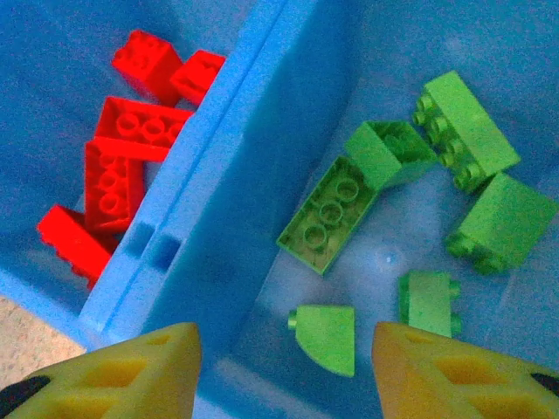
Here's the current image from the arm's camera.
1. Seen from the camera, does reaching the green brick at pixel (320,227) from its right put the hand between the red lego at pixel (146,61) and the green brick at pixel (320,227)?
no
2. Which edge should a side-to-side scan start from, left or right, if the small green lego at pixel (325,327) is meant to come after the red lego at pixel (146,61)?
left
